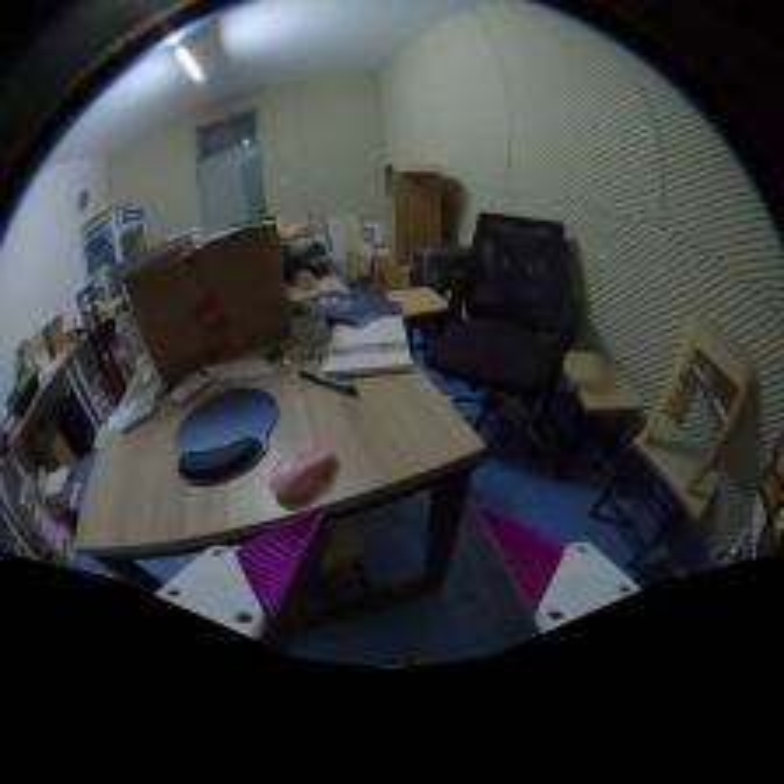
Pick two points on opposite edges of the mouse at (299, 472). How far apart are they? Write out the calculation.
Actual span ≈ 6.7 cm
Opposite edges: (282, 455), (317, 490)
Apparent span = √((317 - 282)² + (490 - 455)²) = 49 px
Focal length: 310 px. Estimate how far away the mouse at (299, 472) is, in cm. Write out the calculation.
Distance = focal length × actual span / apparent span = 310 × 6.7 / 49 = 42.4 cm
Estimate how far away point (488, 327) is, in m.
1.344
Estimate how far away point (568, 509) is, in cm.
102.2
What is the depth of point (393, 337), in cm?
69.6
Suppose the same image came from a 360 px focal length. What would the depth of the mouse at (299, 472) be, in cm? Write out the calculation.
Distance = focal length × actual span / apparent span = 360 × 6.7 / 49 = 49.2 cm
